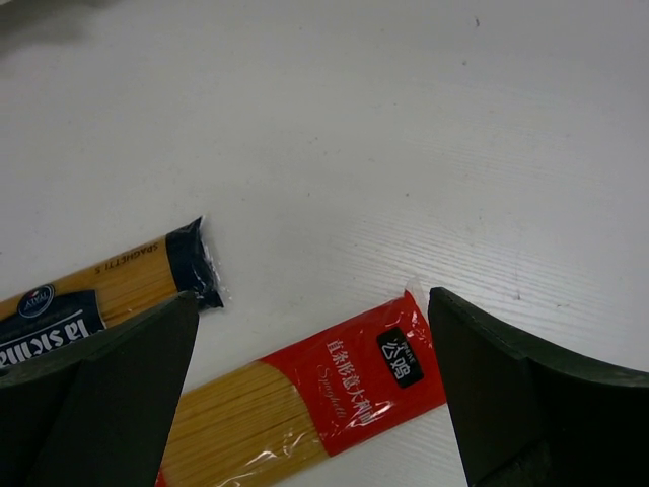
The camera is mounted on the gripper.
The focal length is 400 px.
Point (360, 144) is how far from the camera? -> Somewhere near 375 millimetres.
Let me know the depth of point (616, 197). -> I'd say 333 millimetres.
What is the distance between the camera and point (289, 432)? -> 272 millimetres, roughly.
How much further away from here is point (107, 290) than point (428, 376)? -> Estimated 43 millimetres.
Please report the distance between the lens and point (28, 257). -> Close to 370 millimetres.
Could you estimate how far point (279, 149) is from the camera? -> It's 381 millimetres away.
